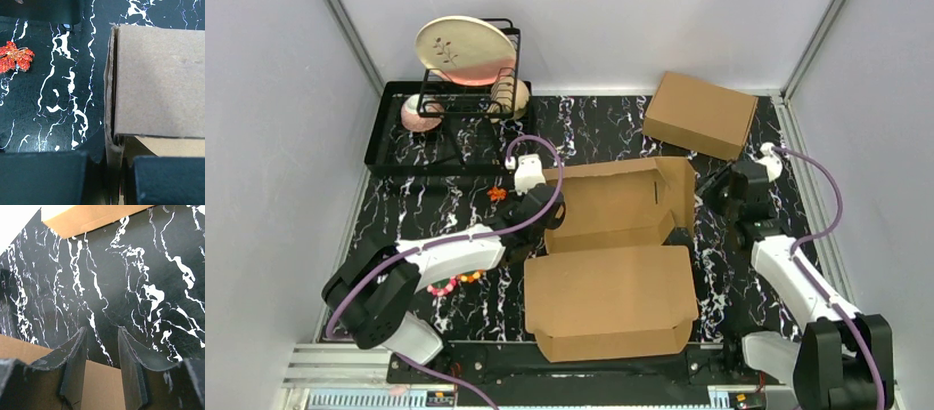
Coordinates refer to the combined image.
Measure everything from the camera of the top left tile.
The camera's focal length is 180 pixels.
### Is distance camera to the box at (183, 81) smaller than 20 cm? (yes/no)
yes

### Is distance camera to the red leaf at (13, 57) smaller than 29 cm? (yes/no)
yes

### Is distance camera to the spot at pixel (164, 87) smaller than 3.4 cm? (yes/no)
no

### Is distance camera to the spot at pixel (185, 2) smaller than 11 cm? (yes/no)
no

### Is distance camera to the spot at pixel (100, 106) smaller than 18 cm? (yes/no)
no

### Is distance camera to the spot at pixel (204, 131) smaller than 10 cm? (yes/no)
yes

